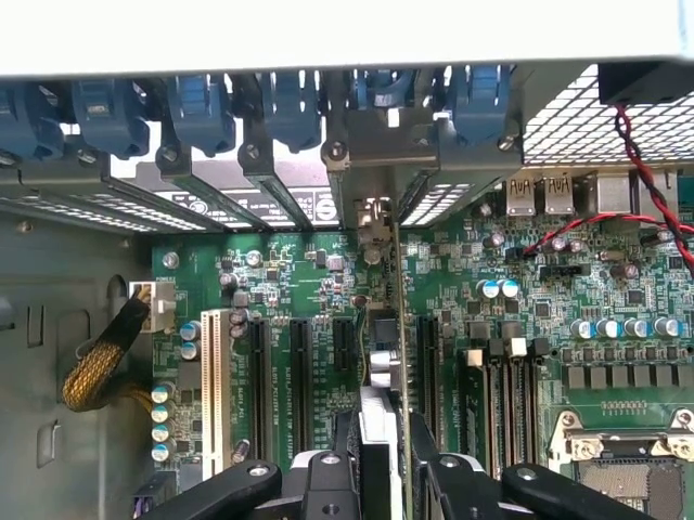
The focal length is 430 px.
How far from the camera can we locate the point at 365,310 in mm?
204

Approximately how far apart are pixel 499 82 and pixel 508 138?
17mm

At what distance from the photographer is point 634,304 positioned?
0.209 meters

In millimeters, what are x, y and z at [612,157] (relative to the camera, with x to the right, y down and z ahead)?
(106, -43, 169)

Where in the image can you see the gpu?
[382,363]

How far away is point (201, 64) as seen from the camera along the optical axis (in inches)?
2.44

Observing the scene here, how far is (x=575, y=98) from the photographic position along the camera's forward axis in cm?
11.4

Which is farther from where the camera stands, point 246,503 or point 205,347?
point 205,347

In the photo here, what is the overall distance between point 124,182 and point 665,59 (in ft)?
0.393

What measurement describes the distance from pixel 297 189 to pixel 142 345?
109mm

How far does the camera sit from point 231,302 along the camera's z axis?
0.698ft

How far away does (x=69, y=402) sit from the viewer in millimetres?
145

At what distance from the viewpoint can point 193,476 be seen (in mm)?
205

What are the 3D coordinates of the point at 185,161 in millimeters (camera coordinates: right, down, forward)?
(-39, -25, 104)

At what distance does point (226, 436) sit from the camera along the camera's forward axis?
201mm

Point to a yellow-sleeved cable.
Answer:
(98,363)

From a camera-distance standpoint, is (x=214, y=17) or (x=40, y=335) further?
(x=40, y=335)

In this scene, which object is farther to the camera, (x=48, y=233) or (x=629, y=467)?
(x=629, y=467)

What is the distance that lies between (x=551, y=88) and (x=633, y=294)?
14.9cm
